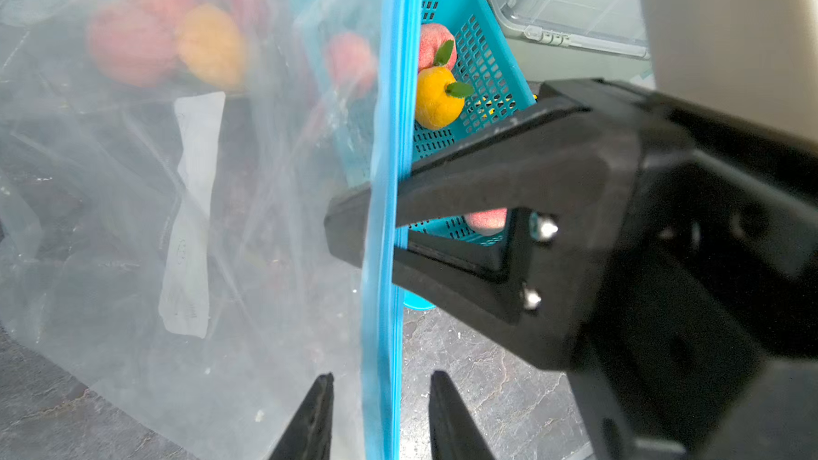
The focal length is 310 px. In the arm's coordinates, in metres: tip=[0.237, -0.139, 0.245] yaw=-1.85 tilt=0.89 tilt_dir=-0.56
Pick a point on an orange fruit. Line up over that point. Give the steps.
Orange fruit: at (437, 99)
Going straight down, the gripper lands at: (376, 390)
Error right in the image ≈ 0.135 m
Error up in the image ≈ 0.285 m
Image right, in the arm's axes = (cos(yaw), sin(yaw)) = (cos(-1.85), sin(-1.85)) = (-0.276, -0.961)
Image up, in the arm's axes = (-sin(yaw), cos(yaw)) = (0.961, -0.276)
Move = error right × image right + error up × image up = 0.135 × (-0.276, -0.961) + 0.285 × (0.961, -0.276) = (0.237, -0.208) m
Goal = tip + move = (0.237, -0.139) + (0.237, -0.208) = (0.474, -0.347) m
Length of the move = √(0.237² + (-0.208)²) = 0.315 m
Lined up before the move (within 0.02 m)? 0.315 ≥ 0.02, so no
